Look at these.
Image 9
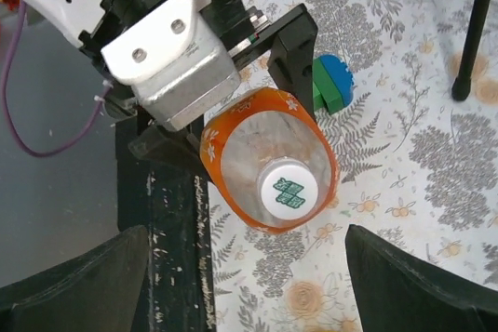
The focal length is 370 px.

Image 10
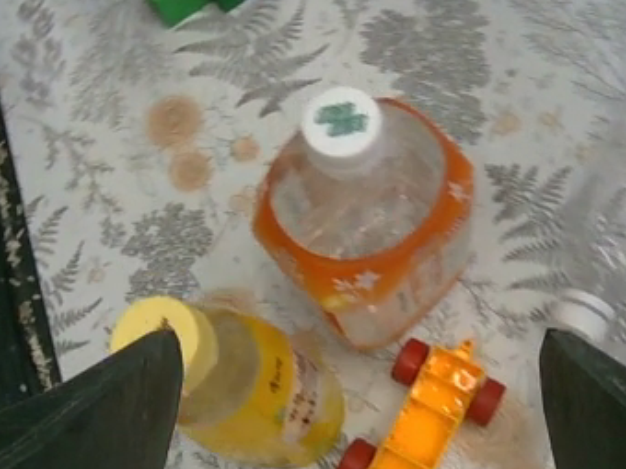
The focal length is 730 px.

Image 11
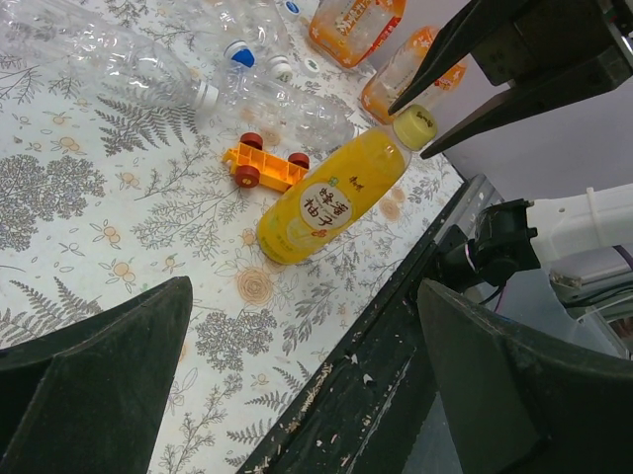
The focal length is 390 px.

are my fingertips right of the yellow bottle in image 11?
No.
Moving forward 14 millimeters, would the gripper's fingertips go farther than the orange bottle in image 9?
No.
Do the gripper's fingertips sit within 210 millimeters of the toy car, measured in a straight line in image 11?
No.
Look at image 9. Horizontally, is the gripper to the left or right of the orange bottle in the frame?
Left.
